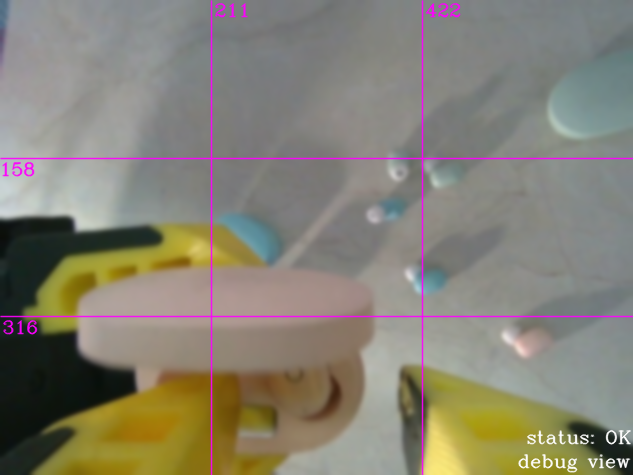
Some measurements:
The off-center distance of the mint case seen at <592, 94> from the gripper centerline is fifteen centimetres right.
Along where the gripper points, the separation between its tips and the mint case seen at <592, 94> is sixteen centimetres.
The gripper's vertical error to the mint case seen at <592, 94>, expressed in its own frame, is five centimetres up.
